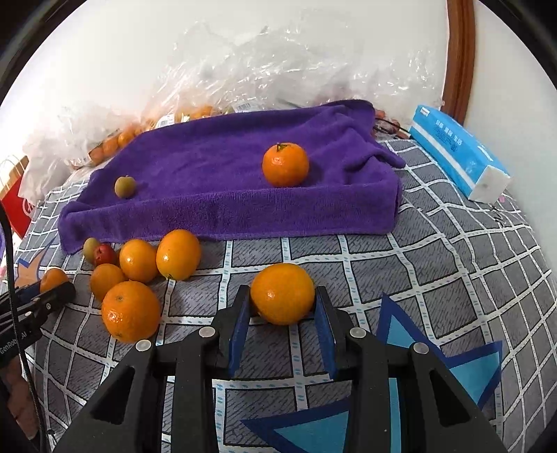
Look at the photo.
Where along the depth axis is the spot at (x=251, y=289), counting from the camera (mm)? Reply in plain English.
The camera is separated from the spot at (x=251, y=289) by 113mm.
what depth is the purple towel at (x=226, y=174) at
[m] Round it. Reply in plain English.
From where the picture was taken, the purple towel at (x=226, y=174) is about 0.22m away.
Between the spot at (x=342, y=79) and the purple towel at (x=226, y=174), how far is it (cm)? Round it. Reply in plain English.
The distance from the purple towel at (x=226, y=174) to the spot at (x=342, y=79) is 23cm.
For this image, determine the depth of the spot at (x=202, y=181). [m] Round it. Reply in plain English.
The spot at (x=202, y=181) sits 0.21m from the camera.
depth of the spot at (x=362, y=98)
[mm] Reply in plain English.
The spot at (x=362, y=98) has a depth from the camera of 319mm.
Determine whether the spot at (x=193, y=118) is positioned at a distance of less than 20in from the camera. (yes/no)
yes
